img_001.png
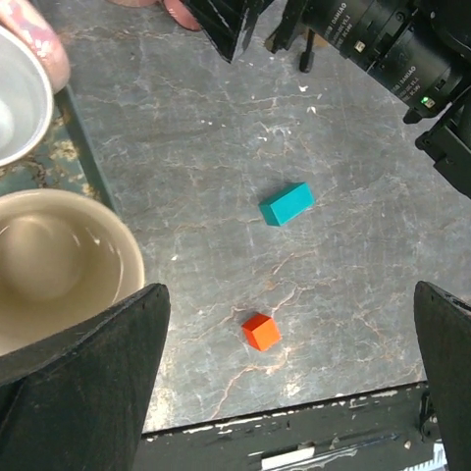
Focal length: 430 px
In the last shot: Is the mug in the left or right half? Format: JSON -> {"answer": "left"}
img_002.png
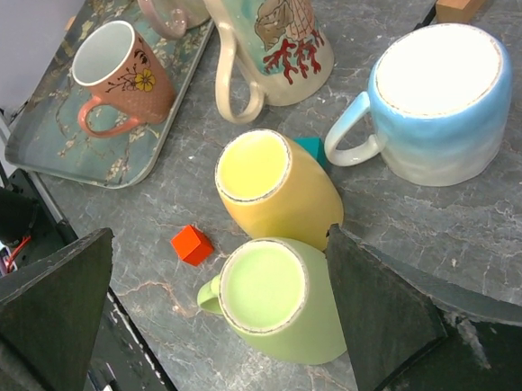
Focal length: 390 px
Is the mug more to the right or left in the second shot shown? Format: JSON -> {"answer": "right"}
